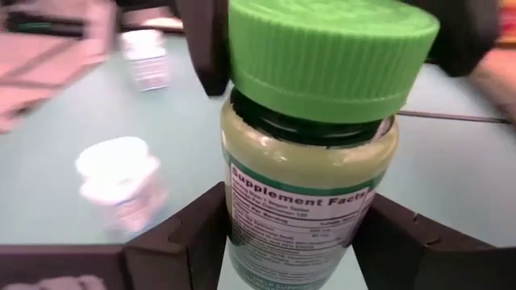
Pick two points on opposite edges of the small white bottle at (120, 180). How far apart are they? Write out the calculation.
True size ≈ 8.6 cm
Edges: (110, 140), (133, 231)
Size in the image = √((133 - 110)² + (231 - 140)²) = 94 px
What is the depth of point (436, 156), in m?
0.36
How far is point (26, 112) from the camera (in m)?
0.37
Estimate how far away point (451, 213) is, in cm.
28.8
